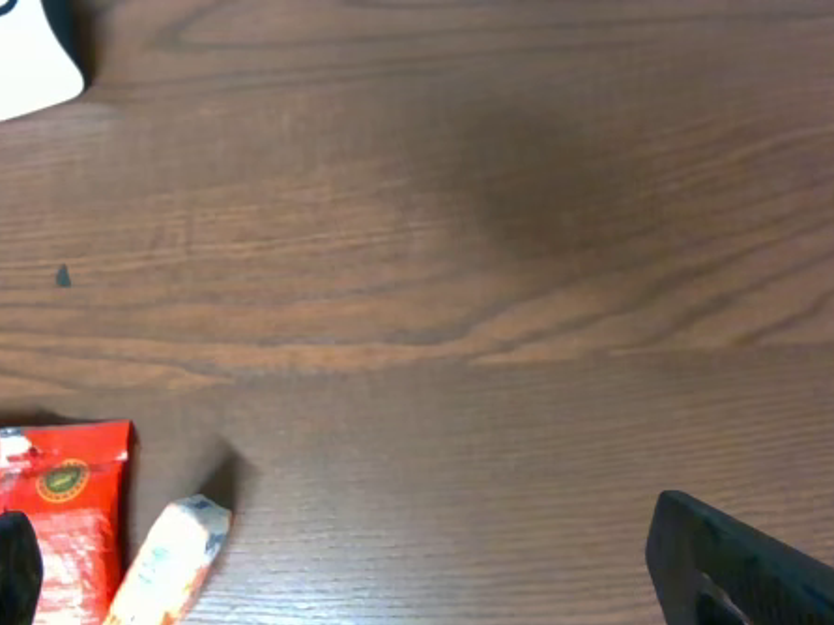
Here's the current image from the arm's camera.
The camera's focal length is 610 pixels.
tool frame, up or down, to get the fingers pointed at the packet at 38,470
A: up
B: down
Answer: B
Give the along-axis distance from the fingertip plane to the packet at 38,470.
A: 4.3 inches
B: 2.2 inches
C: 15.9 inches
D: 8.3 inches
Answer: D
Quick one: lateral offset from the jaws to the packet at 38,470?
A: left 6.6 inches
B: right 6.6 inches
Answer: A
